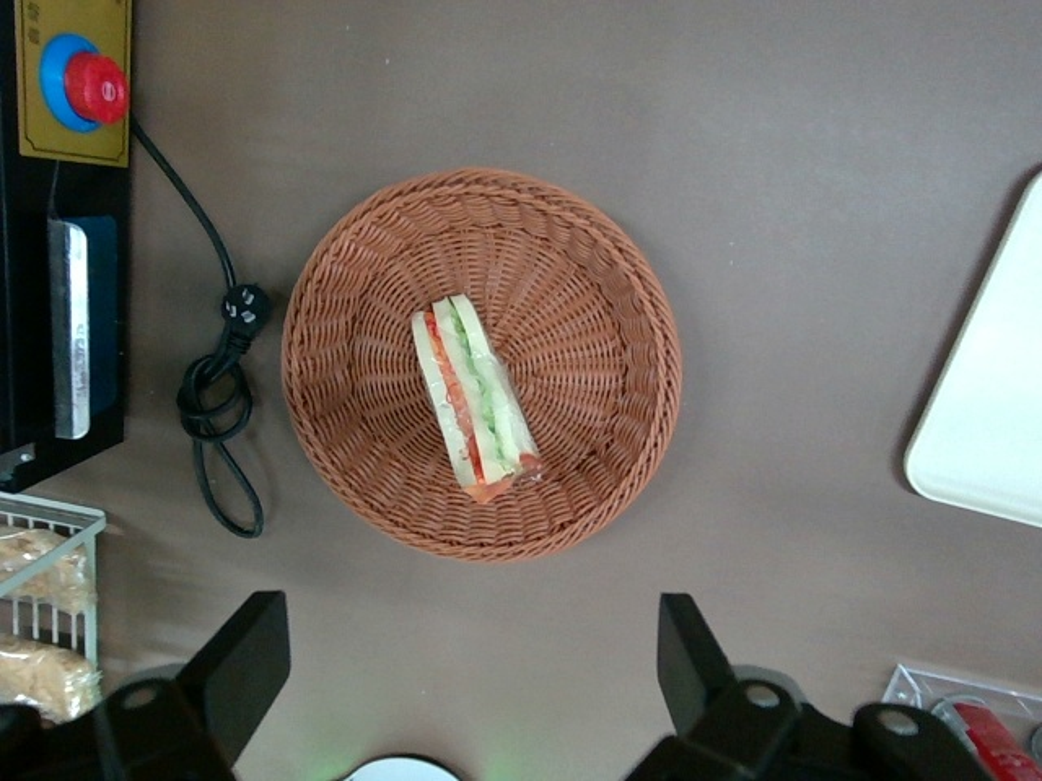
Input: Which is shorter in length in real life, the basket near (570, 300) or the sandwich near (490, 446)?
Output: The sandwich.
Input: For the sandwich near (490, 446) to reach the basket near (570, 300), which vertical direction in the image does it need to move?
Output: Up.
